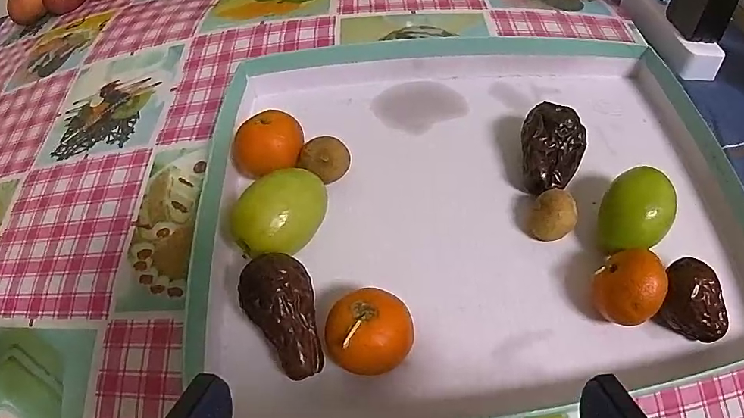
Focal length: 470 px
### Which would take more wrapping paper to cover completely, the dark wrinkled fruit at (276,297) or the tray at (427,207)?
the tray

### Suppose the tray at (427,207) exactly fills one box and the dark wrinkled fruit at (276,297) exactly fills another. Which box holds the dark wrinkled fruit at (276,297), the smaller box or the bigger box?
the smaller box

